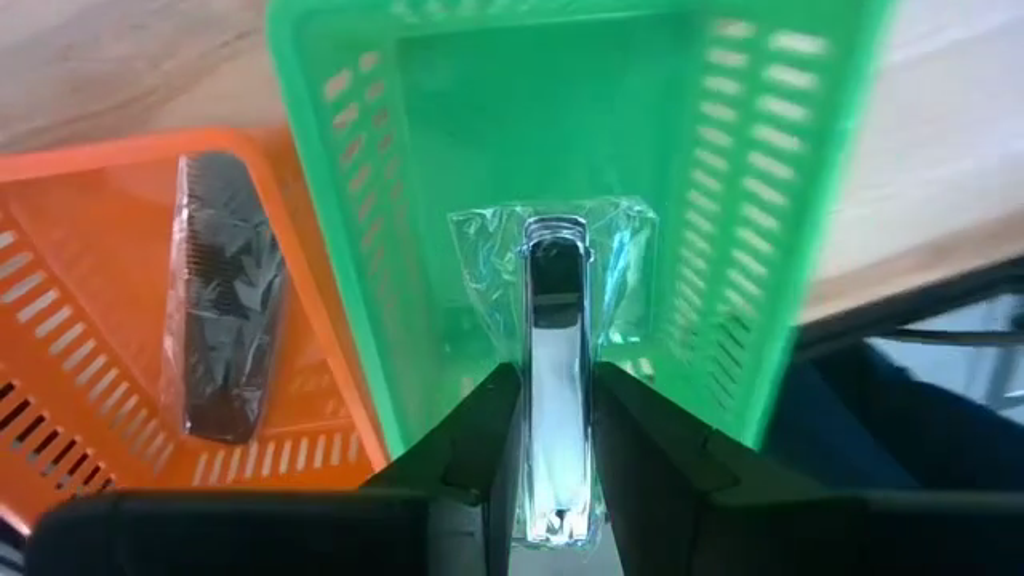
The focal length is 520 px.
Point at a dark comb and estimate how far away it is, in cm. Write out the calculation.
Position in the image: (216, 296)
Endpoints: (170, 294), (282, 300)
Span in pixels = sqrt((282 - 170)^2 + (300 - 294)^2) = 112 px
True span: about 3.6 cm
Depth = focal length * true span / span in pixels = 520 * 3.6 / 112 = 16.7 cm
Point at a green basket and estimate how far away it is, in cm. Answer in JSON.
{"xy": [728, 240], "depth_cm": 15.0}
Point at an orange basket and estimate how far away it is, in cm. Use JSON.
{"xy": [96, 208], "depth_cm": 15.6}
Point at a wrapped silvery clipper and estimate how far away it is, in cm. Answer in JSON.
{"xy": [554, 335], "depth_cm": 10.2}
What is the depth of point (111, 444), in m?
0.18
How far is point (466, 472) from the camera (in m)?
0.06
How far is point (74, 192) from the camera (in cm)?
15.2
